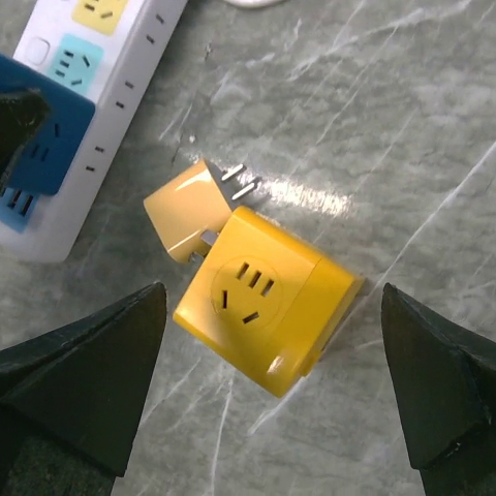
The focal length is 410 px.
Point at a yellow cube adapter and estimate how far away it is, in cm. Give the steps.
Location: (265, 302)
Edge pixels: (229, 362), (301, 241)
Apparent size = √((301 - 229)² + (362 - 241)²) = 141 px
True size ≈ 5.8 cm
Distance = focal length · true size / apparent size = 410 · 5.8 / 141 = 16.9 cm
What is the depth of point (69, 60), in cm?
23.2
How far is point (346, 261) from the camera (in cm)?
21.7
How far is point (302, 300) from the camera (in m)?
0.161
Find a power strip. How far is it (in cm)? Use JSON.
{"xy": [99, 47], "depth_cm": 22.7}
